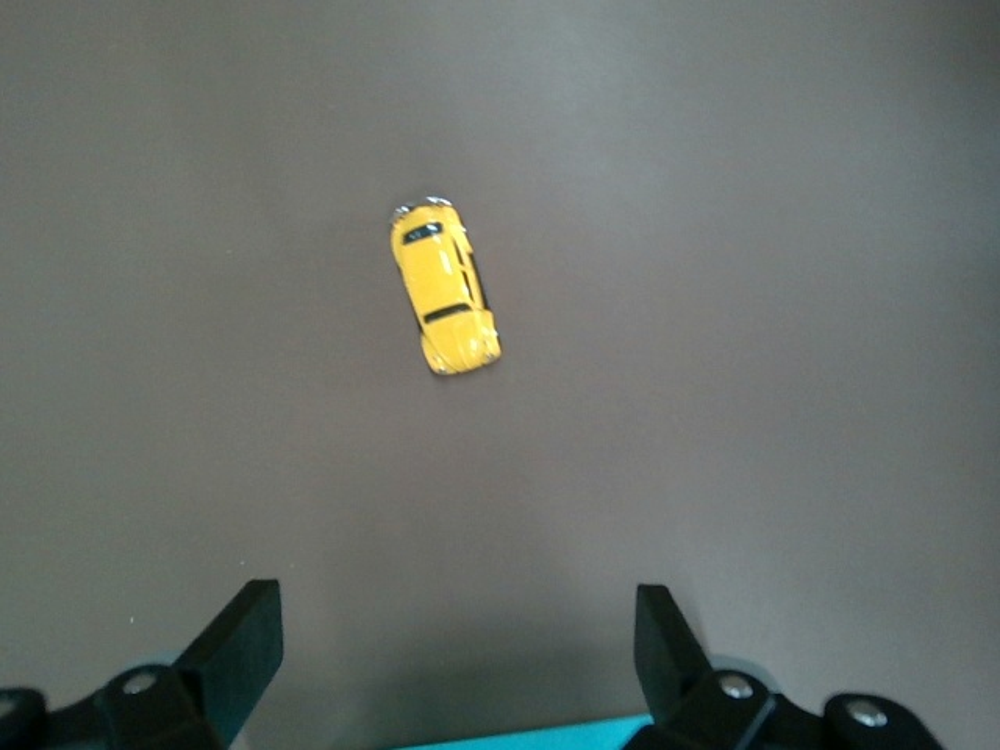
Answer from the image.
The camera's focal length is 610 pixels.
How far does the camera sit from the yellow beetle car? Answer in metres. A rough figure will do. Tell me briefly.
Looks like 0.36 m.
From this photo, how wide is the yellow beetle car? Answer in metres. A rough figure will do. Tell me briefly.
0.04 m wide.
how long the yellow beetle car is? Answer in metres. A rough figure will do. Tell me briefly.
Probably 0.11 m.
